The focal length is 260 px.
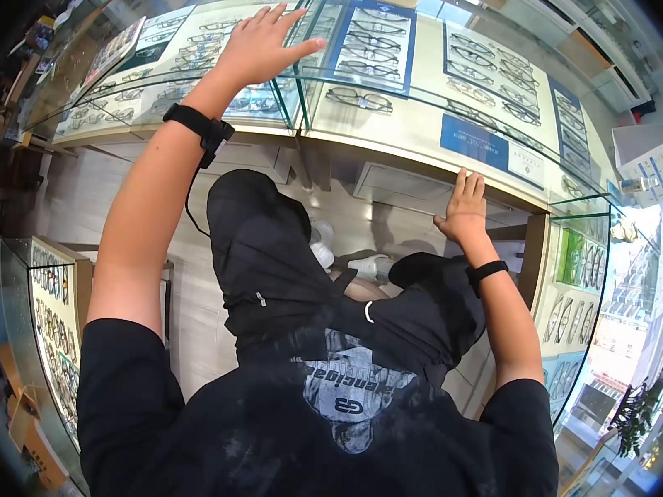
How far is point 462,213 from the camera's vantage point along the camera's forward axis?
1.450ft

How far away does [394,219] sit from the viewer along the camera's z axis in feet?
3.718

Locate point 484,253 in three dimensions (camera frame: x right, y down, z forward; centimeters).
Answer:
(27.0, 0.7, 39.1)

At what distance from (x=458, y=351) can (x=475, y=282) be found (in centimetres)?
17.6

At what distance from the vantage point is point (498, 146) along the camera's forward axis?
47.5 cm

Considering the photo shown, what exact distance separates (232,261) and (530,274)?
71.9 centimetres

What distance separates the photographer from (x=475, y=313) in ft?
1.658

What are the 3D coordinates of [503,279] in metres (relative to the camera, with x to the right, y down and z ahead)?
(0.288, 0.050, 0.354)

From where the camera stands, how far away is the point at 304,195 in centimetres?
119.2

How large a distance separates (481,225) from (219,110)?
1.495 feet

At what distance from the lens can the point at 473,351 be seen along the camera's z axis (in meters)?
0.721

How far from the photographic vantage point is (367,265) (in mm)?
896

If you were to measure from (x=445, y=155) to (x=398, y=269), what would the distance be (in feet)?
1.414

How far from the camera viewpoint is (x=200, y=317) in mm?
1189

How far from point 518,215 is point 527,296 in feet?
0.977

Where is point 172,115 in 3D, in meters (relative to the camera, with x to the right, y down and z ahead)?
(-0.168, -0.140, 0.202)

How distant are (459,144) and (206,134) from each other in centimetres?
49.5

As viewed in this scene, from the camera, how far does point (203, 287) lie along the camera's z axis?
47.12 inches
